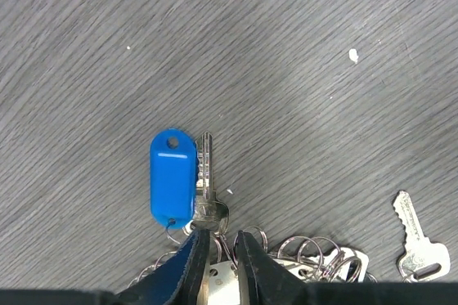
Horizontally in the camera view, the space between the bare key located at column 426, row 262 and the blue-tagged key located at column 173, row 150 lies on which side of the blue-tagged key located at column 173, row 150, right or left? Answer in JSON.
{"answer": "right"}
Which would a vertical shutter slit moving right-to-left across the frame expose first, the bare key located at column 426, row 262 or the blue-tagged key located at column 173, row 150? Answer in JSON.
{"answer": "the bare key"}
